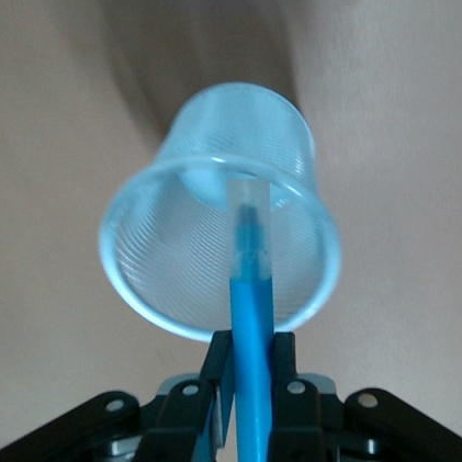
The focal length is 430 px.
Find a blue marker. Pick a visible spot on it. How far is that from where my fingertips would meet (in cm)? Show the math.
Where the fingertips would meet: at (253, 355), depth ≈ 16.4 cm
Blue marker: at (250, 330), depth ≈ 14.3 cm
Forward = object depth − fingertip depth = 14.3 − 16.4 = -2.1 cm
Right of the fingertips ≈ 0.1 cm
Down from the fingertips ≈ -1.6 cm
Distance = √(forward² + right² + down²) = √((-2.1)² + 0.1² + (-1.6)²) = 2.6 cm
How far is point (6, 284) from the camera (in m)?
0.304
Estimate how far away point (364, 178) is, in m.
0.251
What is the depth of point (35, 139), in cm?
23.8
